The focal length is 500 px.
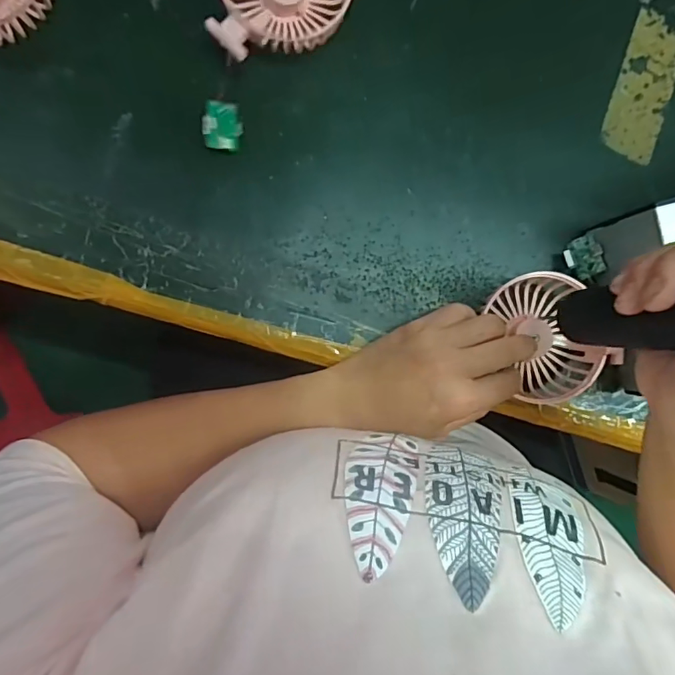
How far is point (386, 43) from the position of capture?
36.1 centimetres

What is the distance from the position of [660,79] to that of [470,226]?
18.8 cm

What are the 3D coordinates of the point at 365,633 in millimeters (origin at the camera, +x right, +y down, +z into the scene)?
(12, 122, 208)

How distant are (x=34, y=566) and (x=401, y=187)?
31.1 cm

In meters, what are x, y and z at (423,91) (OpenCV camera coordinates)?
(0.063, -0.179, 0.363)

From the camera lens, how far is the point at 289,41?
1.139 ft

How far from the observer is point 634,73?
37.5 cm

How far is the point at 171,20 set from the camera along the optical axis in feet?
1.149

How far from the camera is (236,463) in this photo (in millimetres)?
278

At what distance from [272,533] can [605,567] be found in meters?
0.165

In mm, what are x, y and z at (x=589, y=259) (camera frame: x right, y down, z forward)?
(182, -56, 359)

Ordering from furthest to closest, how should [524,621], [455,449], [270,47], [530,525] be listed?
[270,47] → [455,449] → [530,525] → [524,621]

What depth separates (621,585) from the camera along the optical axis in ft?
0.798

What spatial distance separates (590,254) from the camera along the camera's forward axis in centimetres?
35.9

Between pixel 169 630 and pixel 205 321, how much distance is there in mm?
206

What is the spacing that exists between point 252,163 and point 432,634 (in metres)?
0.303

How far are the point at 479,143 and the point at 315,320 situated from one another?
0.581ft

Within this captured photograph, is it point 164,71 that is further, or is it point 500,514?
point 164,71

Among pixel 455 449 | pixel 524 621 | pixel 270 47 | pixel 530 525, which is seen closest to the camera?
pixel 524 621

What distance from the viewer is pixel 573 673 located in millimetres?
212

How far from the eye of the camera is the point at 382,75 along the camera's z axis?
14.20 inches

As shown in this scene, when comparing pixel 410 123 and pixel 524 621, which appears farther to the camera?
pixel 410 123
